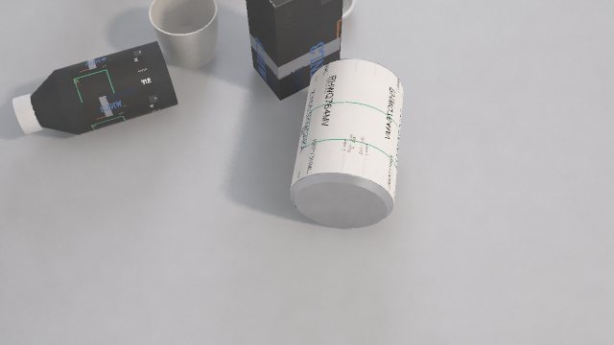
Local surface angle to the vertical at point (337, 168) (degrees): 82
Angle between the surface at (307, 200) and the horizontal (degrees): 90
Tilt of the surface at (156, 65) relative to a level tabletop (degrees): 25
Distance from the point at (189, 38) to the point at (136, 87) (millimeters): 64
